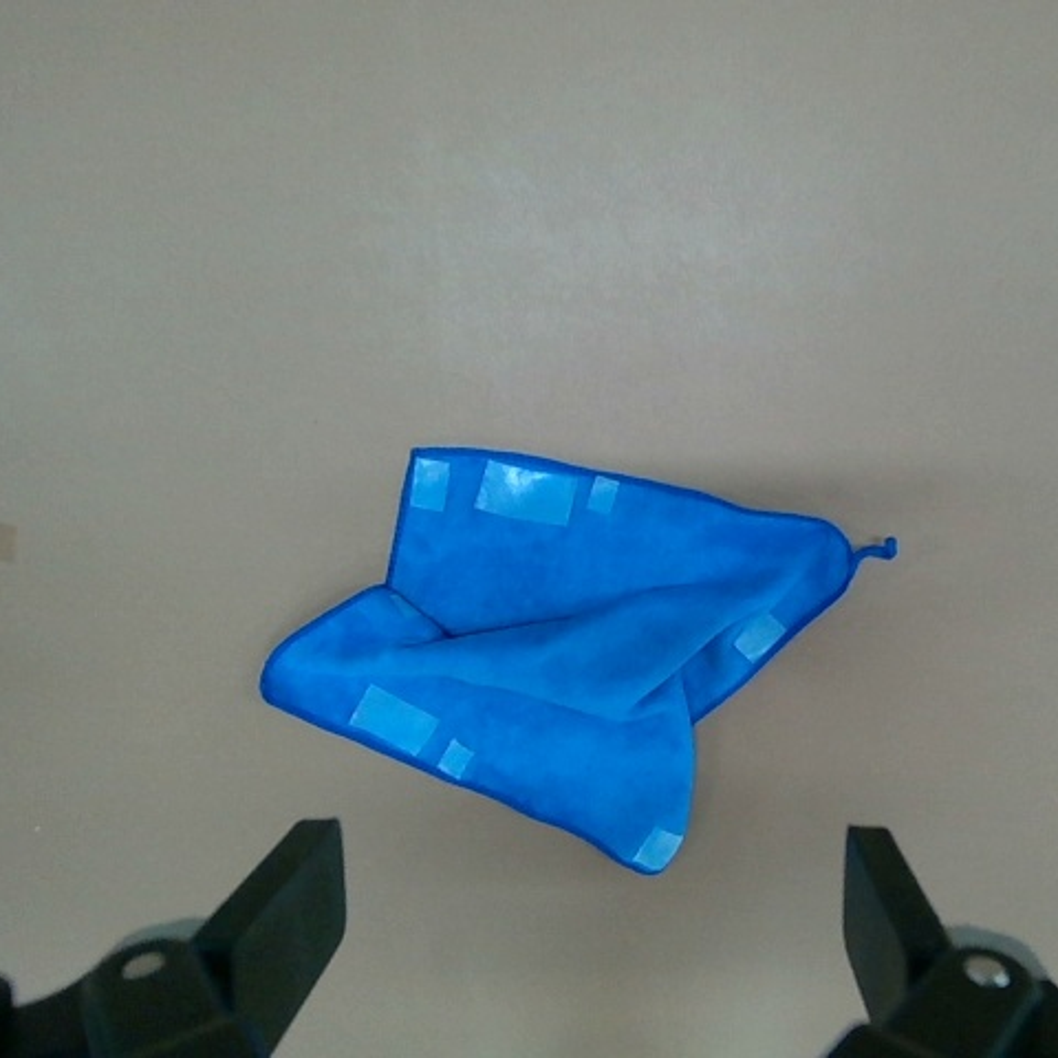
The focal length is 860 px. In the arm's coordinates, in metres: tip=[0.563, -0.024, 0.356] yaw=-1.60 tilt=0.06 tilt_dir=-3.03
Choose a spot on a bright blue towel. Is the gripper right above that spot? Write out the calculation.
Bright blue towel: pixel (567, 611)
Spot straight below the gripper: (628, 525)
Gap right in the image ≈ -0.038 m
Gap up in the image ≈ -0.054 m
Image right, in the arm's axes = (cos(yaw), sin(yaw)) = (cos(-1.60), sin(-1.60)) = (-0.029, -1.000)
Image up, in the arm's axes = (-sin(yaw), cos(yaw)) = (1.000, -0.029)
Move = gap right * image right + gap up * image up = -0.038 * (-0.029, -1.000) + (-0.054) * (1.000, -0.029) = (-0.053, 0.040) m
Goal = tip + move = (0.563, -0.024) + (-0.053, 0.040) = (0.510, 0.016) m
Distance to move = sqrt((-0.053)^2 + 0.040^2) = 0.066 m
Lined up (within 0.02 m)? 0.066 >= 0.02, so no
